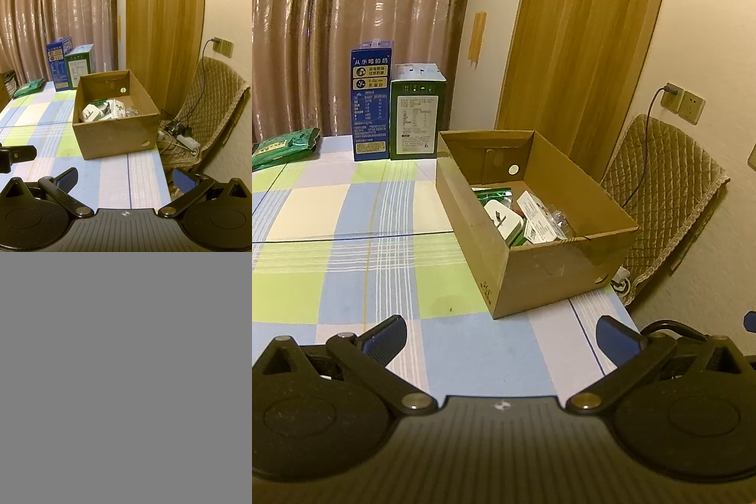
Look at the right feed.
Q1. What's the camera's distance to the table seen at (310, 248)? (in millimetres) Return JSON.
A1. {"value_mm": 377}

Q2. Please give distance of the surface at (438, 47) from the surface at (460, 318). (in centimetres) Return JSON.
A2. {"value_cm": 137.6}

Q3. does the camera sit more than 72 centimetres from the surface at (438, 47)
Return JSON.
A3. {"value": true}

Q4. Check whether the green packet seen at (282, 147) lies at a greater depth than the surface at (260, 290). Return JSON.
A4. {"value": true}

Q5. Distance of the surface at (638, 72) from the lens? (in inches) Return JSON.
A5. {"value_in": 30.6}

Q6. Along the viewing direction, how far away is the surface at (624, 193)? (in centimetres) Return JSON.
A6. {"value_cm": 87.7}

